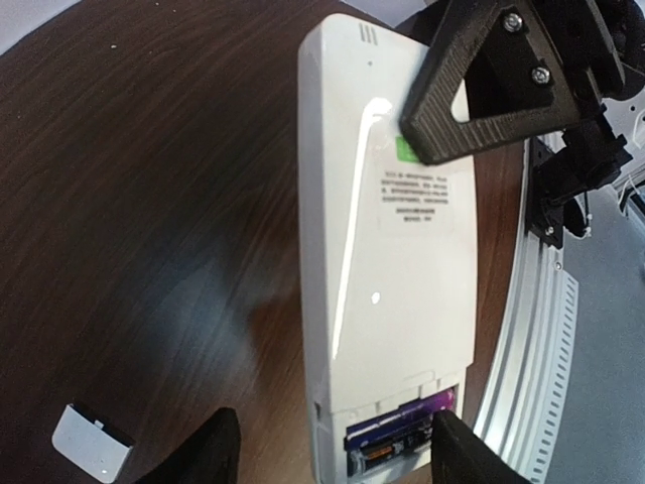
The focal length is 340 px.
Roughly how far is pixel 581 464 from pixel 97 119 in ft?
2.154

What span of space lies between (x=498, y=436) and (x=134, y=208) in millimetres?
386

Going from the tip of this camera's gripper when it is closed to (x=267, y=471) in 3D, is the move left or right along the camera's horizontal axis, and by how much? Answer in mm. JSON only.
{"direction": "left", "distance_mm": 46}

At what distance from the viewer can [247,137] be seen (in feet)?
0.996

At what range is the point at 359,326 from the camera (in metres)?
0.077

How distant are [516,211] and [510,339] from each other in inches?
6.58

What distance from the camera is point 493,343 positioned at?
0.302 meters

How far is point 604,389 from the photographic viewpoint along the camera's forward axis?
0.326 m

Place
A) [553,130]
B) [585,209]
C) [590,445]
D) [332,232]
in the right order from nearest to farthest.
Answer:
[332,232], [553,130], [590,445], [585,209]

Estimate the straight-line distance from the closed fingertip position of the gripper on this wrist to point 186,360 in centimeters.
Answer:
16.5

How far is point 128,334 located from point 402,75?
23.7cm

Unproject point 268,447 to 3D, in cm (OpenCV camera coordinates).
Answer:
(-4.5, 13.9, 21.3)

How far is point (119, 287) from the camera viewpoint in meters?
0.221

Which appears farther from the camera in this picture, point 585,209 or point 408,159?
point 585,209

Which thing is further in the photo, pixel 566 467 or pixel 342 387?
pixel 566 467

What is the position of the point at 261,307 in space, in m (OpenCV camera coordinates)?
(-0.052, 0.041, 0.251)

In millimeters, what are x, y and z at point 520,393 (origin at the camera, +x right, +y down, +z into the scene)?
(194, 144, 290)

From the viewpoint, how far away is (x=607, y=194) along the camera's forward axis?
0.509m

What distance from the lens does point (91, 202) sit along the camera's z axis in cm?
23.6

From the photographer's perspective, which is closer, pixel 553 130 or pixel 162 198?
pixel 553 130

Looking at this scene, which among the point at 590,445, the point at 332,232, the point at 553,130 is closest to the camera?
the point at 332,232

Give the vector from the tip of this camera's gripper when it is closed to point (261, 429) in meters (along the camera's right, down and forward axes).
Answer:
(-0.051, 0.073, 0.124)

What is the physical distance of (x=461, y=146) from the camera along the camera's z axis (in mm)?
84

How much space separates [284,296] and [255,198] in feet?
0.292

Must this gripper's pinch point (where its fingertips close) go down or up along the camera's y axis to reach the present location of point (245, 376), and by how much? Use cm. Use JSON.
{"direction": "down", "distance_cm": 3.6}

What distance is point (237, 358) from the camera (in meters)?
0.231

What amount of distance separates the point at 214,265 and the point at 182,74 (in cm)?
22.5
